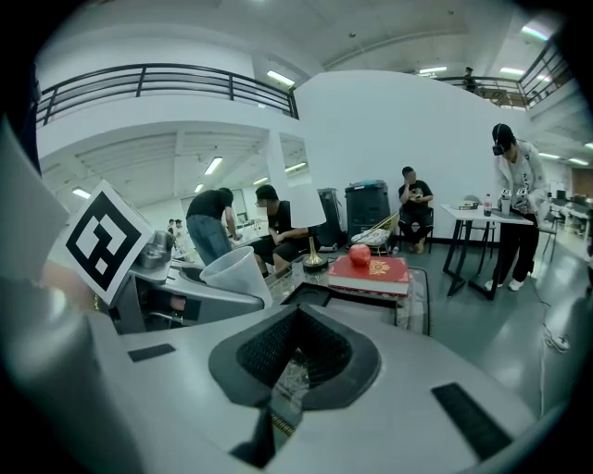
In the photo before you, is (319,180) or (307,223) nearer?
(307,223)

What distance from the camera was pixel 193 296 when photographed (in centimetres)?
9.2

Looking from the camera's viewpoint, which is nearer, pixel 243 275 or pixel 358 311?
pixel 243 275

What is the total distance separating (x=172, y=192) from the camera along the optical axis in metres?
3.818

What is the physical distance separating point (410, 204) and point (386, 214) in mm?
480

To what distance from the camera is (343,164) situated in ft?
7.873

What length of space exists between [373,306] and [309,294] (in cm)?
19.9

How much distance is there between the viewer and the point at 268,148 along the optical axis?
230.2cm

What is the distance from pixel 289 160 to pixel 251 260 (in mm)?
4660

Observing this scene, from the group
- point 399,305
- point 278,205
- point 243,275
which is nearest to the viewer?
point 243,275

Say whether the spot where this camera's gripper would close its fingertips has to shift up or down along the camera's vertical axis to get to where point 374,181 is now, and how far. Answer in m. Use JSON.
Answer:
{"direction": "up", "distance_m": 0.754}

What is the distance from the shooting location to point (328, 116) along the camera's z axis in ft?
7.299

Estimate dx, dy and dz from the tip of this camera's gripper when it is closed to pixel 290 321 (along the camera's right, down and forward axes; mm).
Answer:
(2, 5, -19)

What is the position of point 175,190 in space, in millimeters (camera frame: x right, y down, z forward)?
(-4206, -1618, 3824)

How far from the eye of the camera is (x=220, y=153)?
2.881 metres

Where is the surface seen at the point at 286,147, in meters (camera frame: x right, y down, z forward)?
(-0.263, -2.273, 3.208)

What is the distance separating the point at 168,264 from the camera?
0.114 meters

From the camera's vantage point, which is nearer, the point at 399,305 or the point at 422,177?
the point at 399,305

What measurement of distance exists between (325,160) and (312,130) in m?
0.770

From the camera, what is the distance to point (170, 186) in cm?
340.6

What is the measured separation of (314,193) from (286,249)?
65.6cm

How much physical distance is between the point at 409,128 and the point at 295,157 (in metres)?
3.213

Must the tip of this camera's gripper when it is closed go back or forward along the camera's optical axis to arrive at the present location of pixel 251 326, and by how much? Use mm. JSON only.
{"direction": "back", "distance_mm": 39}

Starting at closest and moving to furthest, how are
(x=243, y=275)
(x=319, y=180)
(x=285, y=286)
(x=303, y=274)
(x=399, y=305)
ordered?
(x=243, y=275) < (x=399, y=305) < (x=285, y=286) < (x=303, y=274) < (x=319, y=180)

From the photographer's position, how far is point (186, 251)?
2836 millimetres

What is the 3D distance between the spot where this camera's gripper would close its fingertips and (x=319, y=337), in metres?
0.038

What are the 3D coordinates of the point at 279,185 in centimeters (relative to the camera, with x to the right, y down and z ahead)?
(-31.4, -90.8, 238.1)
